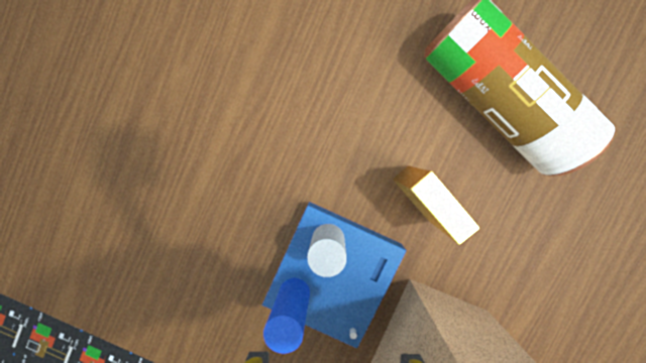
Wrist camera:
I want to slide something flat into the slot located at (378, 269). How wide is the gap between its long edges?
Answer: About 0.6 cm.
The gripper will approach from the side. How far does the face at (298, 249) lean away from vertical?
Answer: About 90 degrees.
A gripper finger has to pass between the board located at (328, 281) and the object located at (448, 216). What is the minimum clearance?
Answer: About 3.0 cm.
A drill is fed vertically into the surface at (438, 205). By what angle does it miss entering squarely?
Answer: About 0 degrees.
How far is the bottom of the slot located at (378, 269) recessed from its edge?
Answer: About 0.4 cm.
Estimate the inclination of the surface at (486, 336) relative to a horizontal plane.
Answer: About 90 degrees.
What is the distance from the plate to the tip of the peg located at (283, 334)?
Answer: About 6.1 cm.
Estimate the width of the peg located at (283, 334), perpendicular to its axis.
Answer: About 2.5 cm.
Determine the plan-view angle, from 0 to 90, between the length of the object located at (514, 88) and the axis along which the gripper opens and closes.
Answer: About 42 degrees.
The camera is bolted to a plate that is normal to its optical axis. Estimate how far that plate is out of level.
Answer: About 6 degrees.
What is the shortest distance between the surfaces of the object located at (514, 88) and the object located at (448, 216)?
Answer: About 6.2 cm.
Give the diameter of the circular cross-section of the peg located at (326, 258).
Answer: About 2.6 cm.
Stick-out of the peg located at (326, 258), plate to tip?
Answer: About 4.5 cm.
